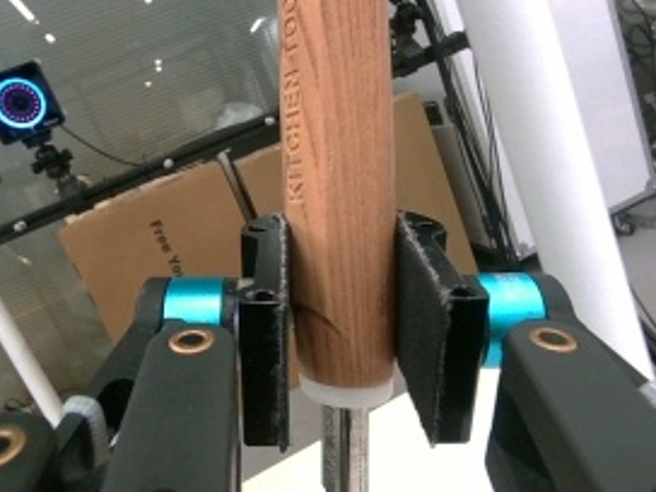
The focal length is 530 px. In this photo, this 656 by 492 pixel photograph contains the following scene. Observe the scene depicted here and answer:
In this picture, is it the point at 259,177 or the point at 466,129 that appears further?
the point at 259,177

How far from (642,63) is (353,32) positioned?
10.701ft

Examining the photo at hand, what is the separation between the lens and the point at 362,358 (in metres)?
0.095

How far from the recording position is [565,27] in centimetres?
217.3

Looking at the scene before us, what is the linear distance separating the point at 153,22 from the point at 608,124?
223.1 centimetres

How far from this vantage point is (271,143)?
6.953 feet

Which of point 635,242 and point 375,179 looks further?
point 635,242

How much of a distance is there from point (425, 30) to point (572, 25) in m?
1.231

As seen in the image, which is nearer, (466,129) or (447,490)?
(447,490)

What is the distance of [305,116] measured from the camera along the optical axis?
0.320 ft

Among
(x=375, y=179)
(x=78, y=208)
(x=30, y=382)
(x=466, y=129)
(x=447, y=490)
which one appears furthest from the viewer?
(x=30, y=382)

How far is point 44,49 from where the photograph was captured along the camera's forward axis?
8.217ft

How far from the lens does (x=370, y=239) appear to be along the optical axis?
0.316 feet

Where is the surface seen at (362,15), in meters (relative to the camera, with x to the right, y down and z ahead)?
(0.006, -0.042, 0.096)

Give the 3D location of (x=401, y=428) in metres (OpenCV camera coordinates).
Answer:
(0.080, 0.202, 0.594)

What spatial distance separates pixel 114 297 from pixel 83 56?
1.423 metres

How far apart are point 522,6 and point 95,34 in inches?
114.70

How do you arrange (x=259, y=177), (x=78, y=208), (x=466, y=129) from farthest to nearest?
(x=259, y=177) → (x=466, y=129) → (x=78, y=208)

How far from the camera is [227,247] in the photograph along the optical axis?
6.517 feet

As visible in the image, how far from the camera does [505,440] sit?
72mm

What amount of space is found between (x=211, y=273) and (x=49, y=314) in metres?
1.297

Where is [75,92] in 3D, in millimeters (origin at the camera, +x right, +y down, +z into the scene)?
(-1300, -790, 2581)

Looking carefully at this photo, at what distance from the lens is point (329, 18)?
0.095 meters
